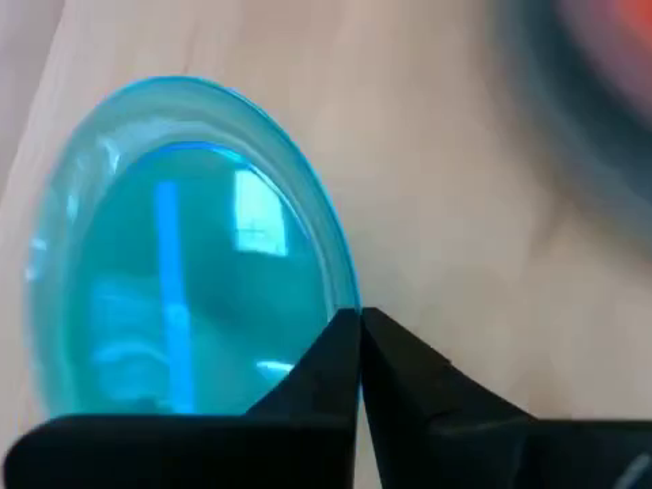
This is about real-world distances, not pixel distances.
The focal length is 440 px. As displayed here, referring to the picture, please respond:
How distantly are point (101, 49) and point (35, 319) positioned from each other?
0.415 feet

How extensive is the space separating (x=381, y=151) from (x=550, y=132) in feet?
0.211

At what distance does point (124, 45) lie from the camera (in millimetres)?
201

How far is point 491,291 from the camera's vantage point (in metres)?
0.166

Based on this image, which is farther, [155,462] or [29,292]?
[29,292]

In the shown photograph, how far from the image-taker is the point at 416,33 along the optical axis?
7.29 inches

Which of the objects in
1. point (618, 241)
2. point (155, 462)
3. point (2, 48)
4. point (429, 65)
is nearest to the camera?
point (155, 462)

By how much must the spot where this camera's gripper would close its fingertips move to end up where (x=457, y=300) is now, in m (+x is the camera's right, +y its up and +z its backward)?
(0.042, -0.001, -0.058)

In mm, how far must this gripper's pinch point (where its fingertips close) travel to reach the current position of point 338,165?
88

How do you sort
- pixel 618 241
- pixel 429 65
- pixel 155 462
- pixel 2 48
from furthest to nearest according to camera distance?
1. pixel 2 48
2. pixel 429 65
3. pixel 618 241
4. pixel 155 462

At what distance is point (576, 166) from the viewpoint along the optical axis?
0.539ft

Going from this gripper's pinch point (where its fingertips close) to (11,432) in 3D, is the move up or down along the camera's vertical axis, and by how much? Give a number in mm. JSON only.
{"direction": "down", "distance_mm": 59}

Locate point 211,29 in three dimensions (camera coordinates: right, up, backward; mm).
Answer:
(-52, 97, -197)

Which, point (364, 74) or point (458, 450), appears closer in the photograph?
point (458, 450)

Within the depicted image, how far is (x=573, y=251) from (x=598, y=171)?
0.099 ft

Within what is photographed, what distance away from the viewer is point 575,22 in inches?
6.59

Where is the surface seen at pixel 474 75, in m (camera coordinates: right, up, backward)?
(0.060, 0.068, -0.180)

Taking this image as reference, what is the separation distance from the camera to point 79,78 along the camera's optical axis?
0.201 meters

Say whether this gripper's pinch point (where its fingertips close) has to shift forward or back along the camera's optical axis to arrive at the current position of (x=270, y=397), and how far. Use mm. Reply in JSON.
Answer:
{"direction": "back", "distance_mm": 47}

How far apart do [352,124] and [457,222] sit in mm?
58

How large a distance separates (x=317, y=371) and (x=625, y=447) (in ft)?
0.143

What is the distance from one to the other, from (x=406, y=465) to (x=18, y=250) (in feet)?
0.647

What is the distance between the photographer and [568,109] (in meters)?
0.166

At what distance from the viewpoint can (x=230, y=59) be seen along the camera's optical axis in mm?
194

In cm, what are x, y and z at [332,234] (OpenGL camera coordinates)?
(0.2, 0.4, -17.4)

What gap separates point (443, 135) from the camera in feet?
0.582

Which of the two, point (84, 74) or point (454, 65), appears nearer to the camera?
point (454, 65)
